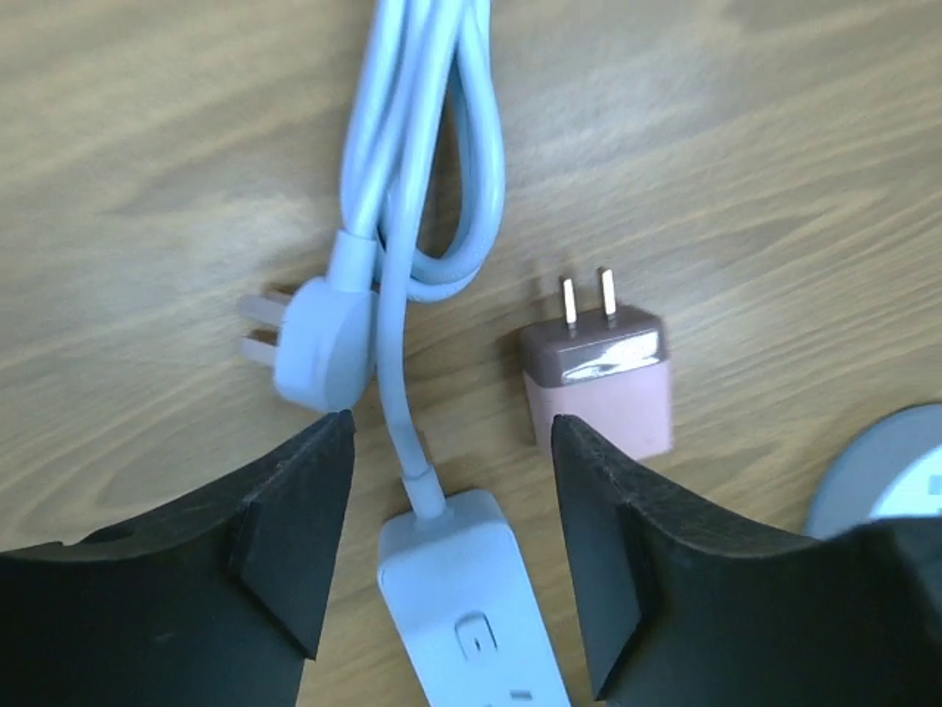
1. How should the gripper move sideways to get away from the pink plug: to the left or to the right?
left
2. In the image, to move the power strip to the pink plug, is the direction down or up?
up
